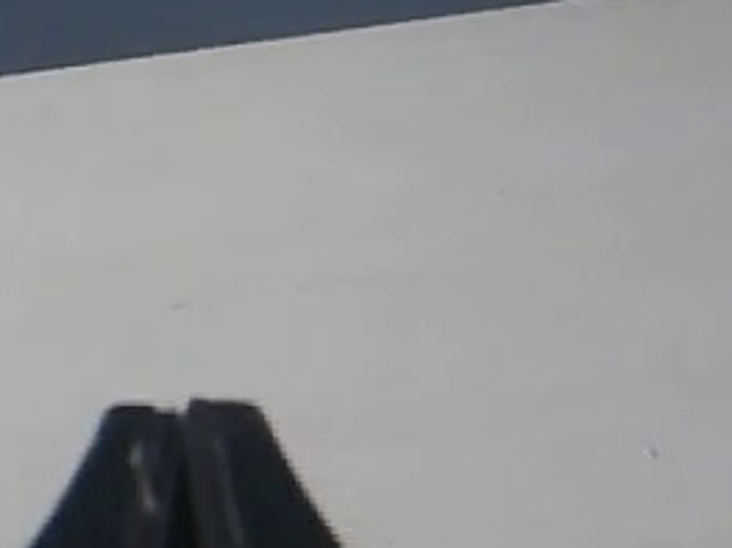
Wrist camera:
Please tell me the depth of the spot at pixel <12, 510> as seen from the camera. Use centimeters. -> 48.2 centimeters.
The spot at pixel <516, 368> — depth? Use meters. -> 0.531 meters.
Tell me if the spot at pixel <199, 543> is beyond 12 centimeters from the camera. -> No.
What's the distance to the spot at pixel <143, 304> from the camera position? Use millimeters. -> 565 millimeters.
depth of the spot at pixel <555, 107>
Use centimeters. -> 66.9 centimeters.
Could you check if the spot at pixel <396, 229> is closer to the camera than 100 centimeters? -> Yes.
